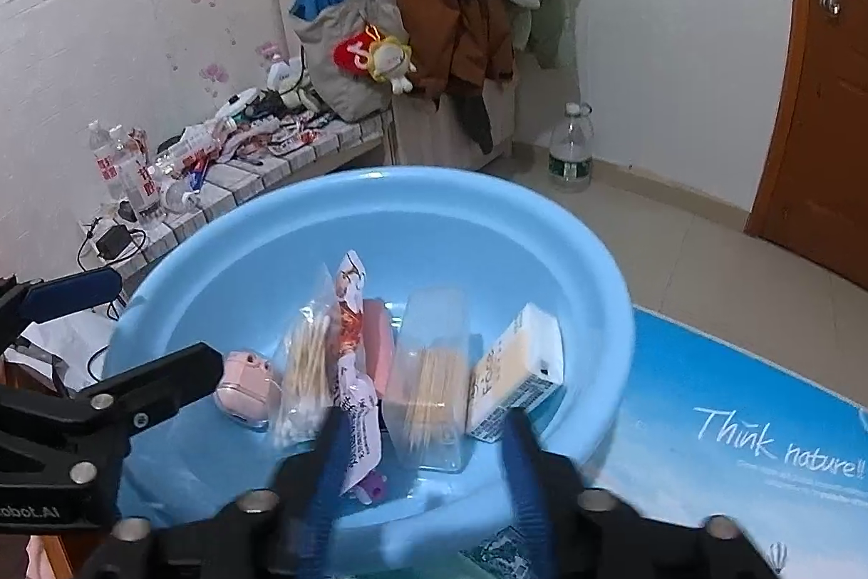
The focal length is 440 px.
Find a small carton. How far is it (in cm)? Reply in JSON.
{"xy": [521, 372], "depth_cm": 18.8}
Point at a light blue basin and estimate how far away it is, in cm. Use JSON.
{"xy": [231, 288], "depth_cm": 25.7}
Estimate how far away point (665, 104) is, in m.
1.185
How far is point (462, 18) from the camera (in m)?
0.856
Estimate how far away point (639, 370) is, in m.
0.255
